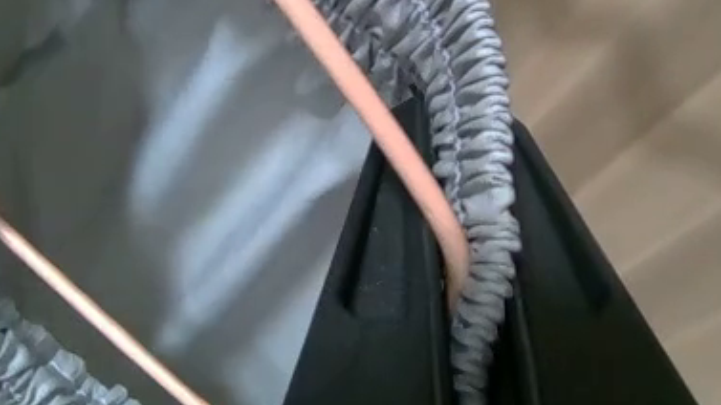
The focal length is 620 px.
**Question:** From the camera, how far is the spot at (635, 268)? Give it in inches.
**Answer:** Roughly 27.5 in.

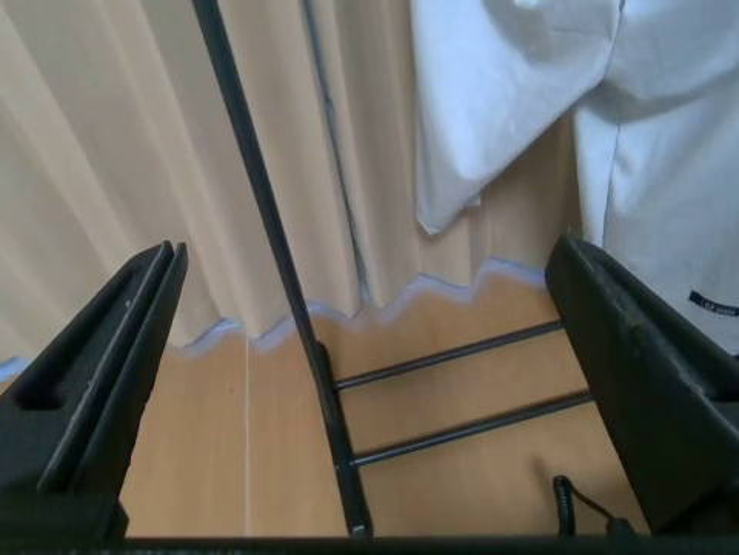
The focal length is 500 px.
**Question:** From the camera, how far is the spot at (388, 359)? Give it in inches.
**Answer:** Roughly 40.0 in.

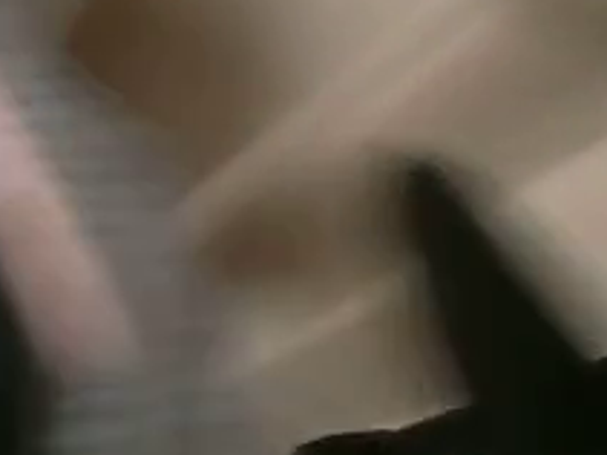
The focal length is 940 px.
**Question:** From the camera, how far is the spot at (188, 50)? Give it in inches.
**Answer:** Roughly 22.8 in.

